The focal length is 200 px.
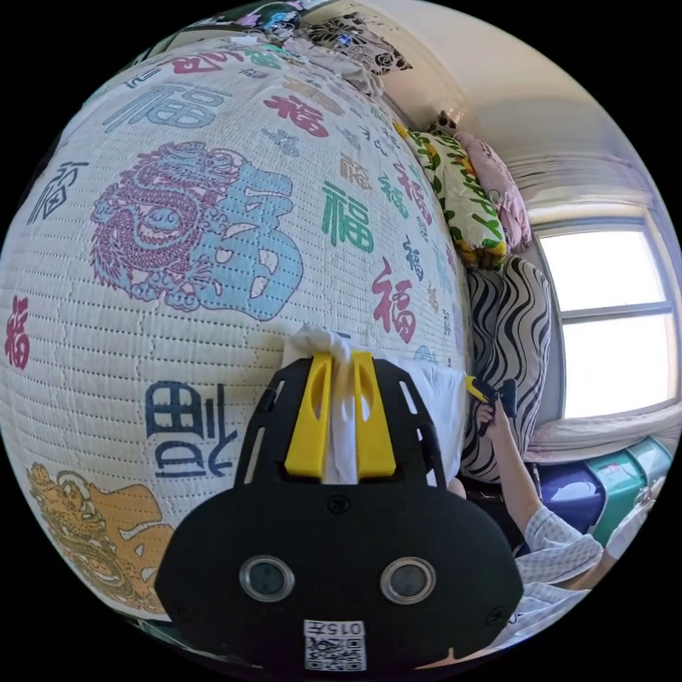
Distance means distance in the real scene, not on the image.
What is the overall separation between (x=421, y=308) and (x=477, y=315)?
830 millimetres

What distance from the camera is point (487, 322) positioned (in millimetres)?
920

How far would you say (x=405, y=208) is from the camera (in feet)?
1.31

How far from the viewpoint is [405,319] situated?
326mm

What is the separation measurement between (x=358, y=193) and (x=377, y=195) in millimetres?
71

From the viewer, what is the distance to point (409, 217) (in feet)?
1.34

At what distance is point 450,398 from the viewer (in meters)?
0.45

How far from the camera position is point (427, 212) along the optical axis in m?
0.55

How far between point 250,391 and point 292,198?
0.21 m

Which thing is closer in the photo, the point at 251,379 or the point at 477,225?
the point at 251,379

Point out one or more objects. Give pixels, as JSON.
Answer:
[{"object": "white heart short sleeve", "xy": [334, 405]}]

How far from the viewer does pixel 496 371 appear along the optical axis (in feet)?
2.33

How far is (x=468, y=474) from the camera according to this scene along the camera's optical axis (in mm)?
650

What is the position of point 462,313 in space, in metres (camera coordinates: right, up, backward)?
(0.503, 0.149, -0.760)

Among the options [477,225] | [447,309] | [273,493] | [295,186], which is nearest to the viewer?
[273,493]

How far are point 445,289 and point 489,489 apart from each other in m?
0.84

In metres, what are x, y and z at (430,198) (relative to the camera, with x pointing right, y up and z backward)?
(0.367, 0.642, -0.665)

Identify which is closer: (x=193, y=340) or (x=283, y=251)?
(x=193, y=340)
